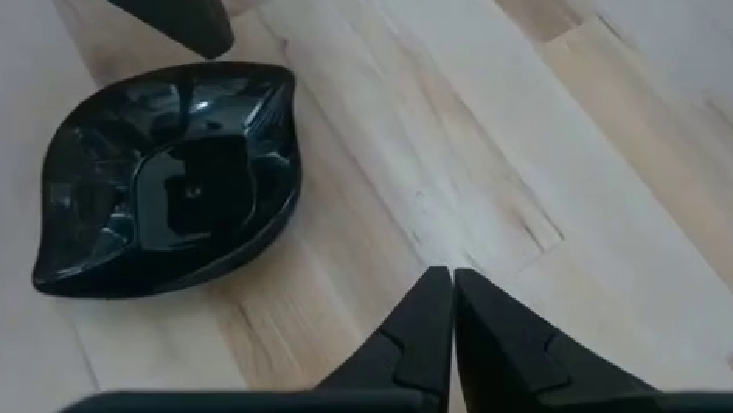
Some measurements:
nearer the camera? the spot at (651, 28) or the spot at (621, 319)
the spot at (621, 319)
Determine whether the spot at (598, 56) is positioned farther from the camera than the spot at (246, 343). (Y/N)
Y
In this picture, how far from the camera is the spot at (468, 8)? Report lengths in millimeters. A rough figure will do.
around 222mm
